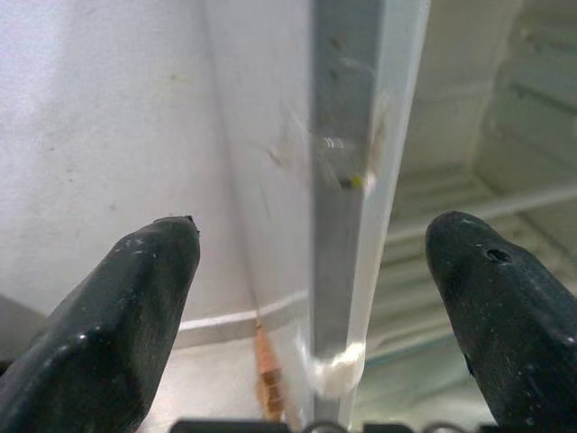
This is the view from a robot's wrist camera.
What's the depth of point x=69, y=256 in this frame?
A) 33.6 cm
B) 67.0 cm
B) 67.0 cm
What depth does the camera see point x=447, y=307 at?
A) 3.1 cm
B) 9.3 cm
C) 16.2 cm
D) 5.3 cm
B) 9.3 cm
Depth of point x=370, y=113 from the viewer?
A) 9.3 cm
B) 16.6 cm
A) 9.3 cm
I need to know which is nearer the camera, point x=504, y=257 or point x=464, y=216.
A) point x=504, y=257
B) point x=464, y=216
A) point x=504, y=257
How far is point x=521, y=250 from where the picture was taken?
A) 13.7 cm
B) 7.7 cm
B) 7.7 cm
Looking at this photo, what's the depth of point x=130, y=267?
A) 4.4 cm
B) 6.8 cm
B) 6.8 cm
